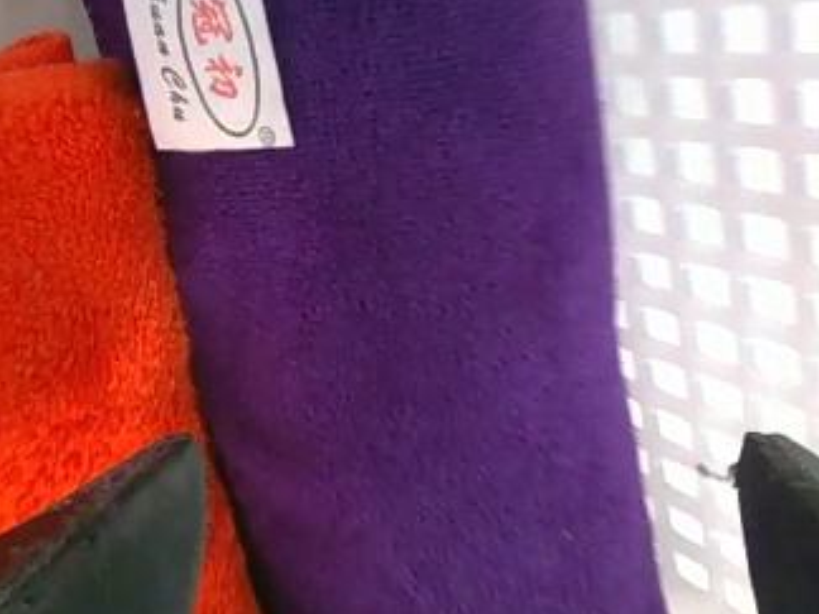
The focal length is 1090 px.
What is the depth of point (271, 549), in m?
0.177
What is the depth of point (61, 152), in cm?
14.5
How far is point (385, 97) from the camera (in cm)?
14.5
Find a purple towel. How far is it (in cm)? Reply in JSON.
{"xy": [393, 246], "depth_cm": 15.3}
